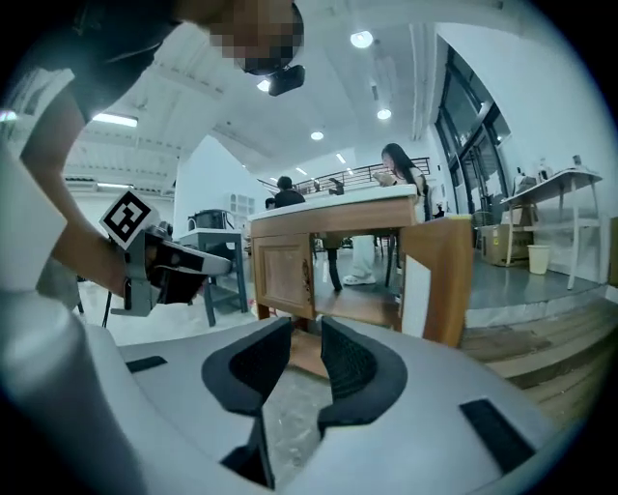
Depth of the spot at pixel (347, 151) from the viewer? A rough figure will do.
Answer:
That's 606 cm.
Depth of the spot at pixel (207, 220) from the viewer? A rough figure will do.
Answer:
That's 226 cm.
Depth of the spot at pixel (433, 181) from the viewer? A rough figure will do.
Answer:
That's 437 cm.
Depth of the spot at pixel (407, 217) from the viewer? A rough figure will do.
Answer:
That's 30 cm.
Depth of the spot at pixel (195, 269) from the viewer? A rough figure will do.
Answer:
That's 17 cm.
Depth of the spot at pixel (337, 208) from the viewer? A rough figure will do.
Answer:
That's 39 cm.
